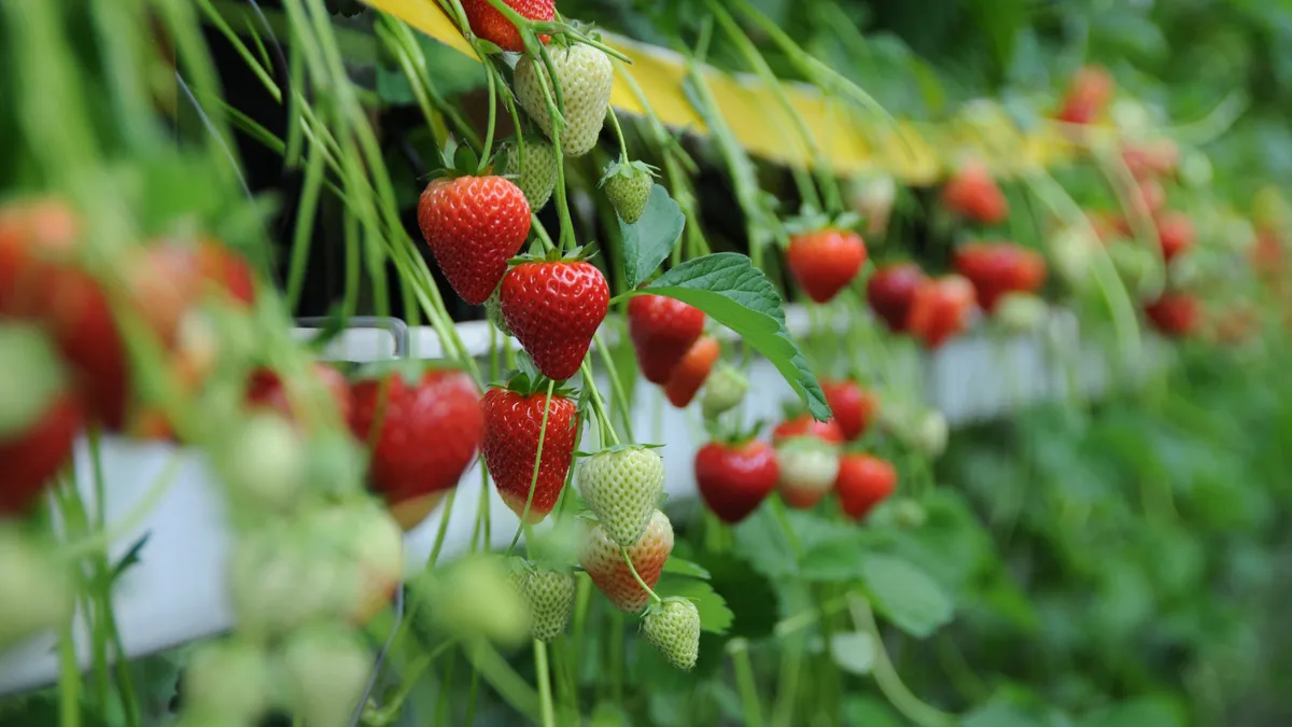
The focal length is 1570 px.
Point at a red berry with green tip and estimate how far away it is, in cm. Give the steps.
Position in the image: (523, 448)
Opposite edges: (522, 393), (536, 521)
Apparent size = sqrt((536 - 522)**2 + (521 - 393)**2) = 129 px
Real size ~ 4.1 cm
Depth = focal length * real size / apparent size = 1570 * 4.1 / 129 = 49.9 cm
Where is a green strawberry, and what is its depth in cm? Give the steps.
Position in the image: (575, 94)
Opposite edges: (549, 46), (590, 150)
Apparent size = sqrt((590 - 549)**2 + (150 - 46)**2) = 112 px
Real size ~ 3.4 cm
Depth = focal length * real size / apparent size = 1570 * 3.4 / 112 = 47.7 cm
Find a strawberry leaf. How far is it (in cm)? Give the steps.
Position in the image: (743, 315)
Opposite edges: (684, 263), (828, 405)
Apparent size = sqrt((828 - 684)**2 + (405 - 263)**2) = 202 px
Real size ~ 6.6 cm
Depth = focal length * real size / apparent size = 1570 * 6.6 / 202 = 51.3 cm
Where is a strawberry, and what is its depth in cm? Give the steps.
Position in the image: (412, 435)
Opposite edges: (411, 528), (419, 373)
Apparent size = sqrt((419 - 411)**2 + (528 - 373)**2) = 155 px
Real size ~ 4.3 cm
Depth = focal length * real size / apparent size = 1570 * 4.3 / 155 = 43.6 cm
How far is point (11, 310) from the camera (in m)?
0.318
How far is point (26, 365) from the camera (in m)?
0.306
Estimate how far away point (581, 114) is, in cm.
48.3
